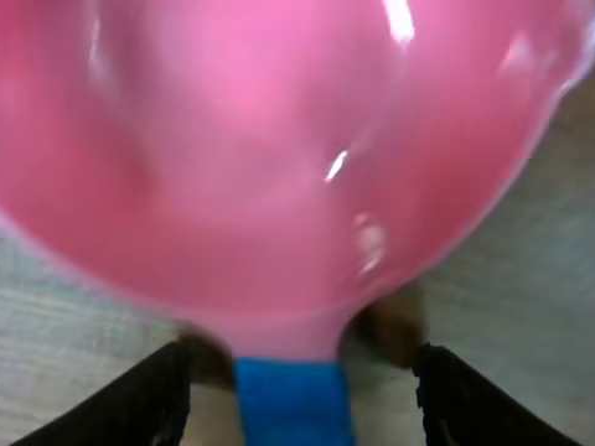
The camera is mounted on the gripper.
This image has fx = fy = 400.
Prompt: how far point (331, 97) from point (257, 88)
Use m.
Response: 0.015 m or so.

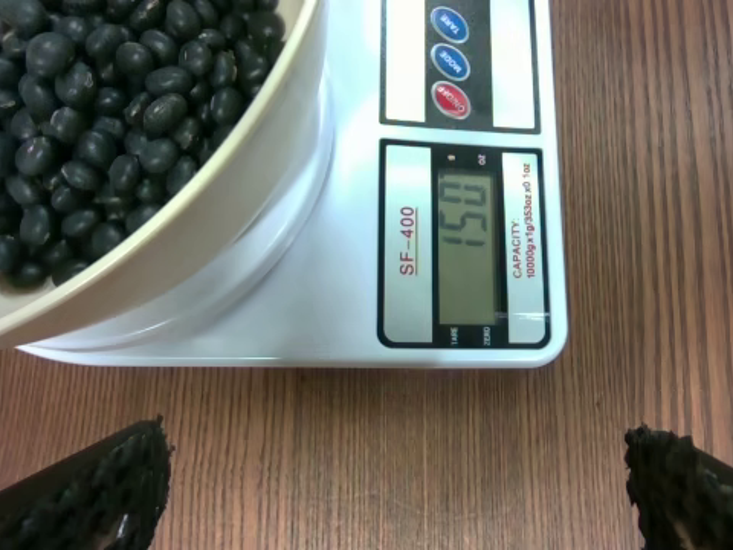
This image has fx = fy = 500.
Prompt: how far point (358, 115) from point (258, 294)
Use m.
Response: 0.066 m or so.

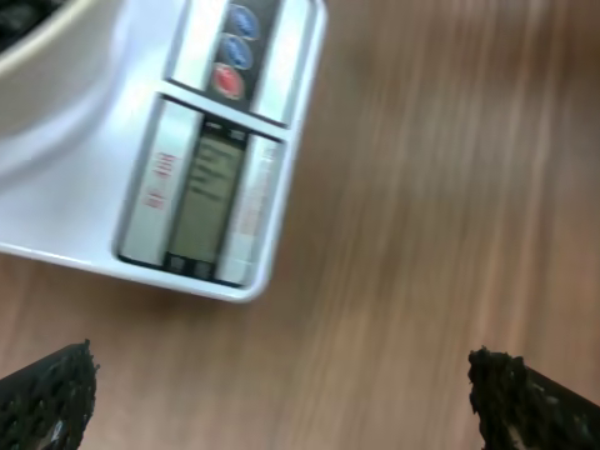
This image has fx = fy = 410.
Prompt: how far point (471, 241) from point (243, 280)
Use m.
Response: 0.137 m or so.

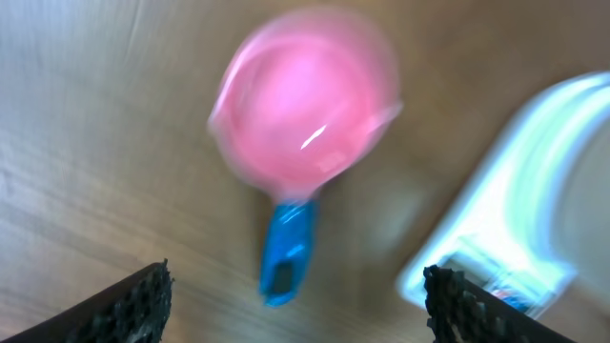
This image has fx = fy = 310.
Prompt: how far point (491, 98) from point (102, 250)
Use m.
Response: 0.267 m or so.

